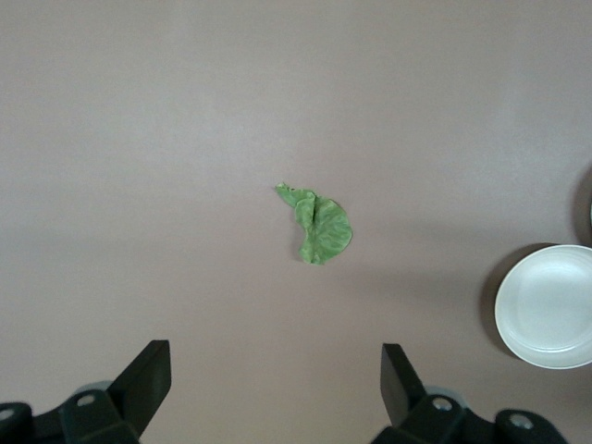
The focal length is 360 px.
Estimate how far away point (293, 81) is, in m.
0.553
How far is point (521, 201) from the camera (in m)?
0.553
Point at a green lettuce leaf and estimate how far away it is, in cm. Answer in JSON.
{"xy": [321, 217], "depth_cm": 57.0}
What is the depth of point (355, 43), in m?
0.539
